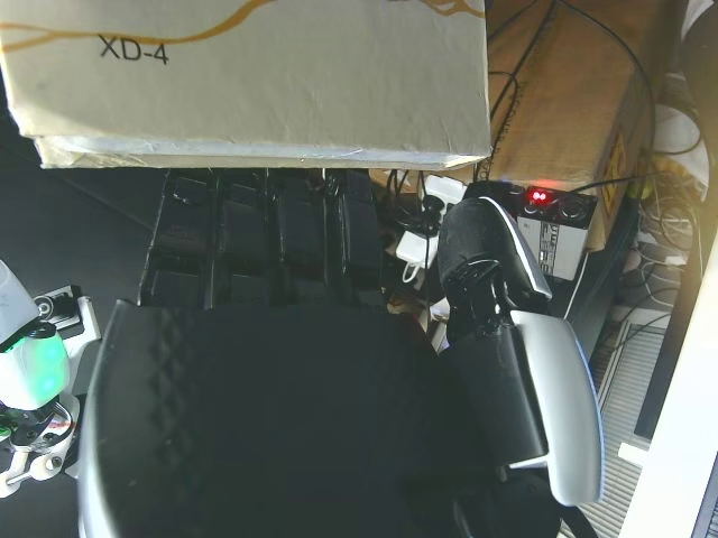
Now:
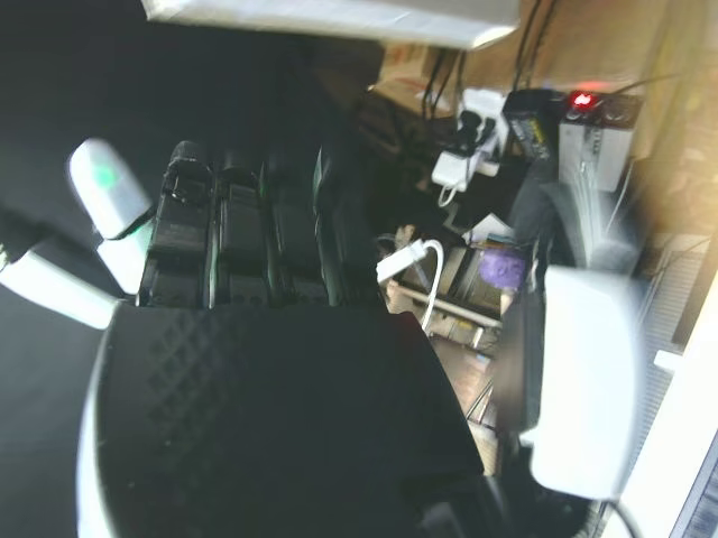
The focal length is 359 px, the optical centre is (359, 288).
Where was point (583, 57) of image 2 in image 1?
[540, 156]
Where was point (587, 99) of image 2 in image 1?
[544, 195]
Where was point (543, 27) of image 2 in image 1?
[503, 125]
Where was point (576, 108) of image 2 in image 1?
[533, 202]
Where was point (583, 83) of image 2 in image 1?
[540, 180]
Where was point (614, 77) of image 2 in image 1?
[569, 178]
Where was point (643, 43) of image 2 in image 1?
[595, 147]
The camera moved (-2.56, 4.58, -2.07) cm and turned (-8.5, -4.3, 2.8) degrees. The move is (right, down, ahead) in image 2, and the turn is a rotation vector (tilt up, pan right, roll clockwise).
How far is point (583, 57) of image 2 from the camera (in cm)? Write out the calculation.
In image 1: (540, 156)
Lens distortion: too large to triangulate
Depth ≈ 47.1 cm
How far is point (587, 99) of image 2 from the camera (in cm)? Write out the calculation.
In image 1: (544, 195)
Lens distortion: too large to triangulate
Depth ≈ 47.6 cm
